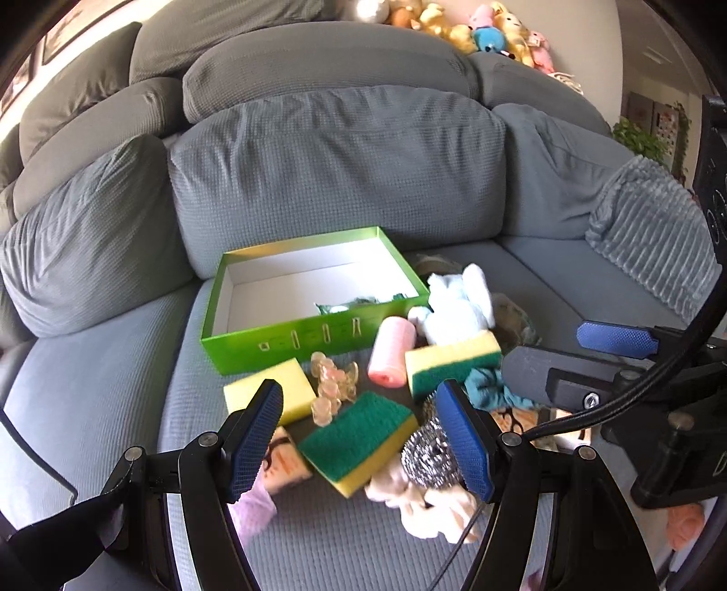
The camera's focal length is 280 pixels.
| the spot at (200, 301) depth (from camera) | 45.6 centimetres |
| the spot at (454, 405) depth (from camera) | 9.3 centimetres |
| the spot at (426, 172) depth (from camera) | 44.2 centimetres |
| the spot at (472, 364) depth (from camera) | 24.5 centimetres |
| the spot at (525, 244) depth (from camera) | 59.9 centimetres |
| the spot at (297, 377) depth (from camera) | 28.4 centimetres |
